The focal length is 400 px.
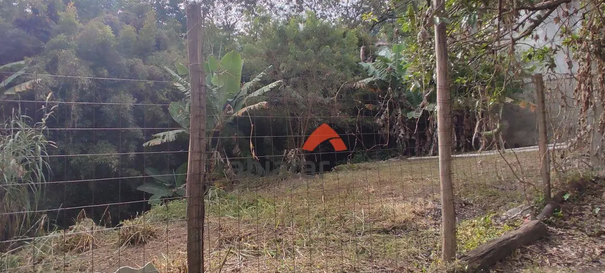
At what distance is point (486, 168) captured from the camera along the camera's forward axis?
23.4 ft

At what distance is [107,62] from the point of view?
8.00 metres

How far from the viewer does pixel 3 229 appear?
3.62m

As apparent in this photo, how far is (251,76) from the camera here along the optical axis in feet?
31.5

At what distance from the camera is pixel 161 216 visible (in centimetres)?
540

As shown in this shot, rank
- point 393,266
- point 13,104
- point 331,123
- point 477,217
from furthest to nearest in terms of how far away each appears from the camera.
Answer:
point 331,123, point 13,104, point 477,217, point 393,266

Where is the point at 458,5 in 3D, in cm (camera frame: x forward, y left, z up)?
(398, -148, 125)

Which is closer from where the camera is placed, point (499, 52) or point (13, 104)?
point (499, 52)

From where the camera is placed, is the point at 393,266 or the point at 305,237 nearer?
the point at 393,266

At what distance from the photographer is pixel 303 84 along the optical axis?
32.8 ft

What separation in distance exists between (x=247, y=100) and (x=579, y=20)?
5.71m

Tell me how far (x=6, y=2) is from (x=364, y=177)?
341 inches

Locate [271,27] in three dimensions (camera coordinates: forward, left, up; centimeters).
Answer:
(1030, 82, 282)

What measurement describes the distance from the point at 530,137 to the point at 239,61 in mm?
9822

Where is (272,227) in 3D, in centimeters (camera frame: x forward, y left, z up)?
(459, 36, -105)

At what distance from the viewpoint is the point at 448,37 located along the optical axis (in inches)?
188

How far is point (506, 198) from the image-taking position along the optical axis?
220 inches

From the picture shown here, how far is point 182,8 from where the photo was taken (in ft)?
45.9

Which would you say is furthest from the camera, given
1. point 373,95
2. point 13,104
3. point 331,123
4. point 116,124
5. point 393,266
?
point 373,95

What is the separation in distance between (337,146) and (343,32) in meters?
3.75

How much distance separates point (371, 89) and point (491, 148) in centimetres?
354

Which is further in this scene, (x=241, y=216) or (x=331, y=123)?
(x=331, y=123)

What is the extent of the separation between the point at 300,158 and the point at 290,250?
2.31 meters
